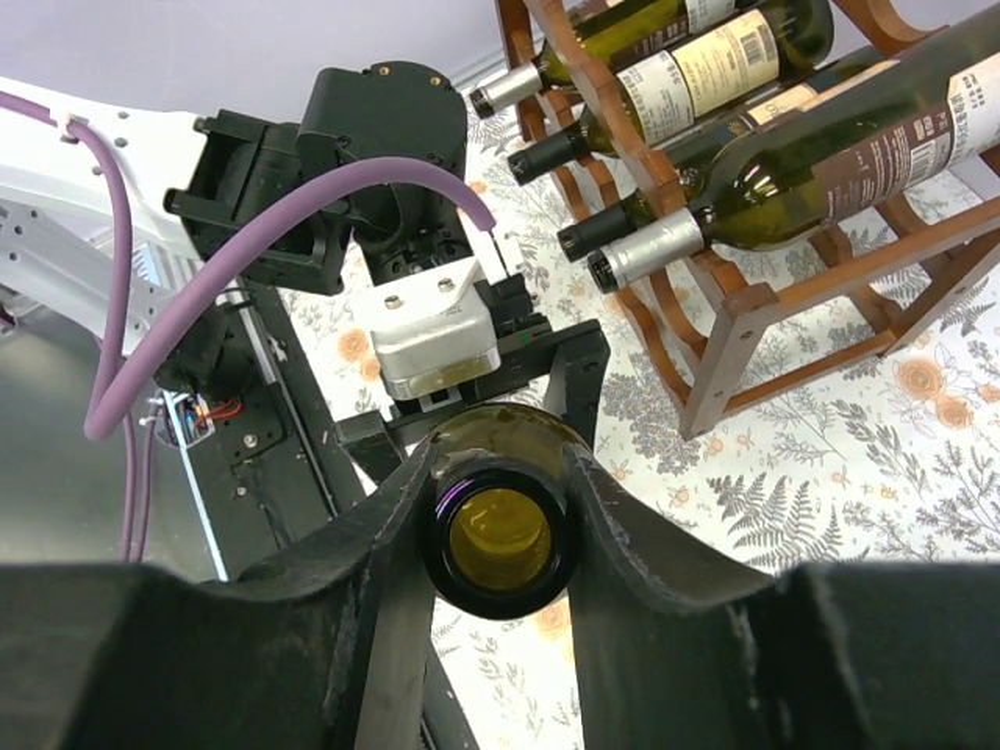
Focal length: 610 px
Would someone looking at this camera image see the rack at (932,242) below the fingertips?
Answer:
No.
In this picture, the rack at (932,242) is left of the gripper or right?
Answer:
It's right for the rack at (932,242).
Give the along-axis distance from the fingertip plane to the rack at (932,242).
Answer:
Looks like 8.4 inches.
